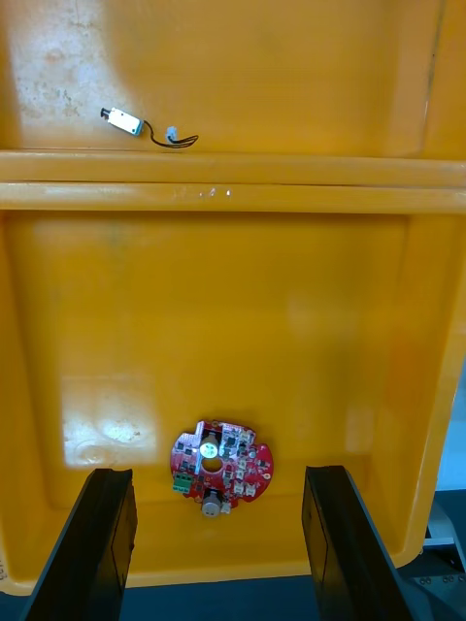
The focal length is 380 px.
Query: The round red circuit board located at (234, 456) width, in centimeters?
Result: about 9.0 centimeters
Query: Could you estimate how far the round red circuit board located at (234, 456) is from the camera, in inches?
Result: about 13.0 inches
